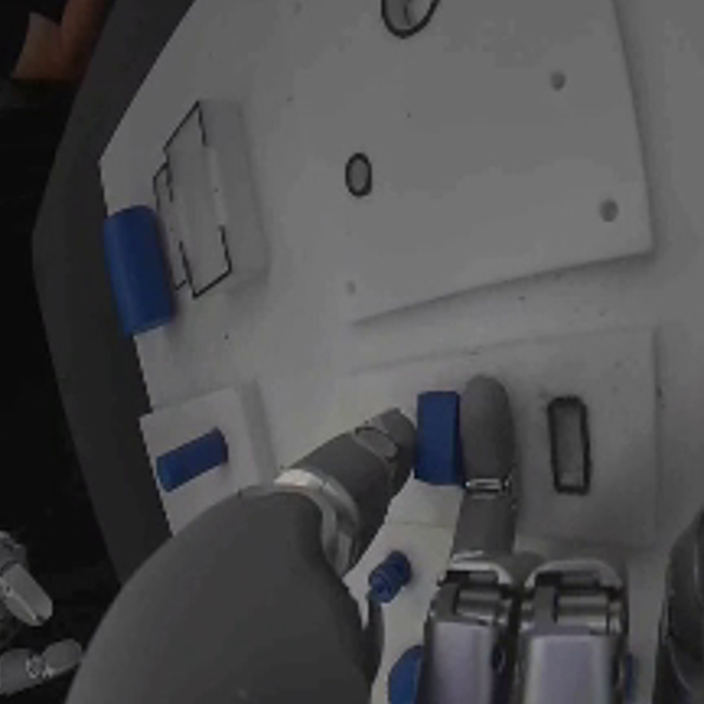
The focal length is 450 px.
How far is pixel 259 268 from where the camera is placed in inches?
7.95

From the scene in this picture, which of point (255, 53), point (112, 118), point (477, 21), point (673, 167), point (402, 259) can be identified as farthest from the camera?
point (112, 118)

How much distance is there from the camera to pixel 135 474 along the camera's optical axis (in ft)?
1.356

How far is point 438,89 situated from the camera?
5.15 inches

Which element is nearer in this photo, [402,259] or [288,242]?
[402,259]

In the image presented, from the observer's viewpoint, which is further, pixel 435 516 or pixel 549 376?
pixel 435 516

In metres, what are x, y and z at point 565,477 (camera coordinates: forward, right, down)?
(0.119, 0.063, 0.027)

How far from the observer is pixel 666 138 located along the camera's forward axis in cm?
9.7

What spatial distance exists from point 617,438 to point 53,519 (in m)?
0.969

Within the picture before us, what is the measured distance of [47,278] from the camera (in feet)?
1.737

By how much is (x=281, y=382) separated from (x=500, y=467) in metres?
0.122

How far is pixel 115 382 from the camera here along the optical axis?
39.9 cm

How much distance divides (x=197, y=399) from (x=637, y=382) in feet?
0.731

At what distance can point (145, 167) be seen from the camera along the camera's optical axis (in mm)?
276

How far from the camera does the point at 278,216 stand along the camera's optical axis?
0.198 m

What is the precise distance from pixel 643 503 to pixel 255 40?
21.4cm

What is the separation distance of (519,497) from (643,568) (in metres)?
0.045

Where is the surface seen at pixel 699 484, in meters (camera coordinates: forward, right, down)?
(0.098, 0.098, 0.024)

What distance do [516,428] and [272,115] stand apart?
0.486 feet

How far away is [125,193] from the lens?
30.1 centimetres

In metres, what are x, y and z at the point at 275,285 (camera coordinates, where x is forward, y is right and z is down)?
(0.206, -0.035, -0.025)

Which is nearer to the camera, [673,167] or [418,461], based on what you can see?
[673,167]

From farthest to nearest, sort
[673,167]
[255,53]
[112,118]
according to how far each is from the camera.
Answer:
[112,118]
[255,53]
[673,167]
